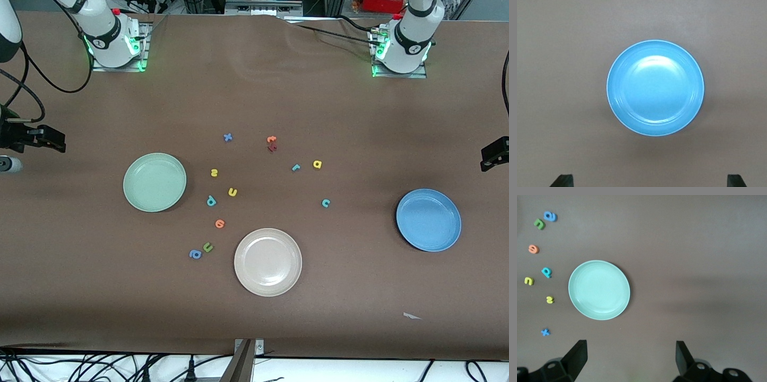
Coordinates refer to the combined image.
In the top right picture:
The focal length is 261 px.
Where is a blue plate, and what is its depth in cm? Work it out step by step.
Pixel: (655, 88)
Edges: (606, 88), (704, 88)
Size in pixels = 704 - 606 = 98 px
Physical size ≈ 19.8 cm
Distance = focal length × physical size / size in pixels = 261 × 19.8 / 98 = 52.7 cm
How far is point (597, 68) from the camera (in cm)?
55.0
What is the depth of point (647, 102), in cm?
54.9
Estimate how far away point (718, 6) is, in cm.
53.4
